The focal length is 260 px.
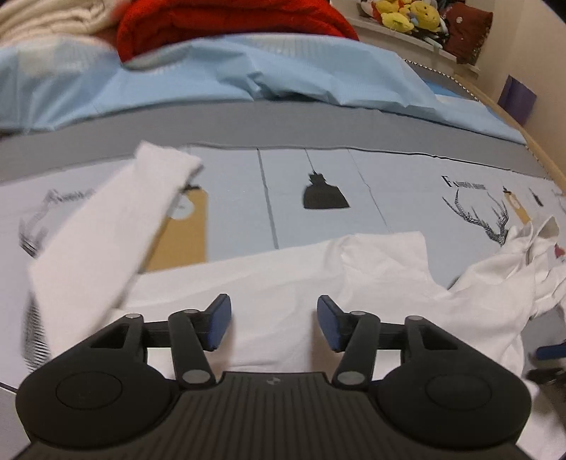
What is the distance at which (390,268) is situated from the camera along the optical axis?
0.255m

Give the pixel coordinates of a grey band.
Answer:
(283, 124)

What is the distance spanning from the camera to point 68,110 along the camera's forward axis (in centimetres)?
37.5

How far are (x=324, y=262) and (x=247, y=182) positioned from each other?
133mm

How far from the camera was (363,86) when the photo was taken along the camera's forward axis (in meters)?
0.464

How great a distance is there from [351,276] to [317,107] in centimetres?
34.9

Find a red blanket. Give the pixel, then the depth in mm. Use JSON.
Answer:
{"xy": [230, 22], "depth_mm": 390}

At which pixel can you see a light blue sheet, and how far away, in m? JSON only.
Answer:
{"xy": [248, 70], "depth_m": 0.417}

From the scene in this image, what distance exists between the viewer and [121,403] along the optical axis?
44 mm

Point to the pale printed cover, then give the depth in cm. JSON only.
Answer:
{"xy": [389, 199], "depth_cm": 32.1}

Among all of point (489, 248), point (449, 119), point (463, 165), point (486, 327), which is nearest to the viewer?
point (486, 327)

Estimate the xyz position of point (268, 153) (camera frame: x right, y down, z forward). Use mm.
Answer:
(-11, -115, 349)

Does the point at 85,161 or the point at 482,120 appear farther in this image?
the point at 482,120

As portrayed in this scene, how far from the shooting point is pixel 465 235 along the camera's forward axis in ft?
0.980

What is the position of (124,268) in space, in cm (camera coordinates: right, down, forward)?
(-14.6, 3.0, 22.2)

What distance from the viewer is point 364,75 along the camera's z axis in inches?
18.00

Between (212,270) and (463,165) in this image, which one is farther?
(463,165)

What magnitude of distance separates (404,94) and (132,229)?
56.4 cm

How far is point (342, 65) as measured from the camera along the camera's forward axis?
0.451 meters

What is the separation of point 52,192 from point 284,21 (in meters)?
0.518

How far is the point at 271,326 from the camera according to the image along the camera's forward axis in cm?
20.8
